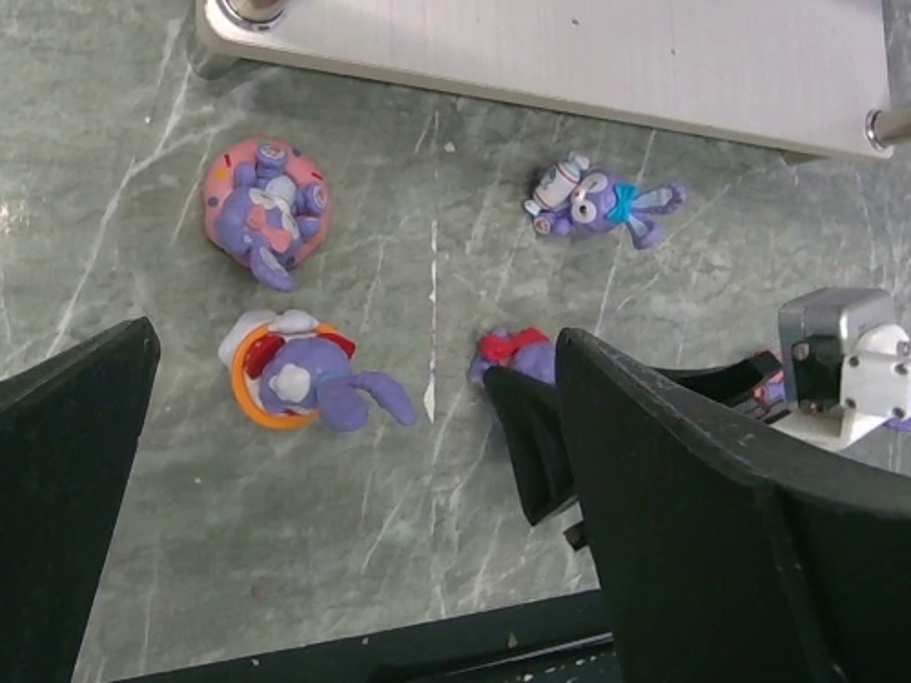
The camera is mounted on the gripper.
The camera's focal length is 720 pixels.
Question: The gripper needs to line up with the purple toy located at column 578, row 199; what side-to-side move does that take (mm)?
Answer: 114 to the right

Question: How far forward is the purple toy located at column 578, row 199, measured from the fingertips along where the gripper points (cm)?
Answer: 19.7

